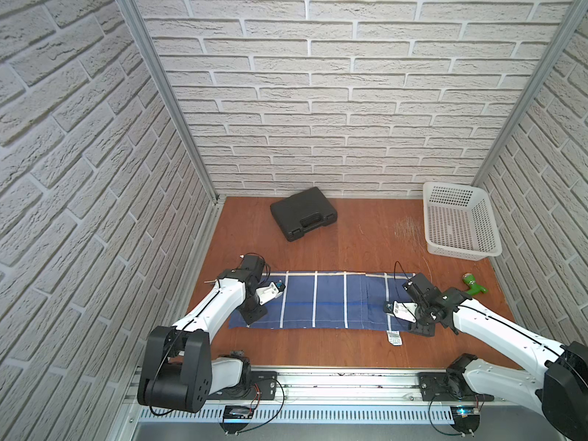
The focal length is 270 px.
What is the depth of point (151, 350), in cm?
42.3
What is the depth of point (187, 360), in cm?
41.6
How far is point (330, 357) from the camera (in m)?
0.81
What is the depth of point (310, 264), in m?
1.01
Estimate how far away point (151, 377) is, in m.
0.42
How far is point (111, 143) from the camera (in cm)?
66.5
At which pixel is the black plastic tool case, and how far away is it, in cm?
(305, 210), 111.5 cm
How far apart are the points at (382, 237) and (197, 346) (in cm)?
81.3
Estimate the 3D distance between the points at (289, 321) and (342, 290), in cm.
20.4
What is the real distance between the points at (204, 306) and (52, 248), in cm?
32.6
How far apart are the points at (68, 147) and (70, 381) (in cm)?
49.9
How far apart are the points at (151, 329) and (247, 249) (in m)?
0.40
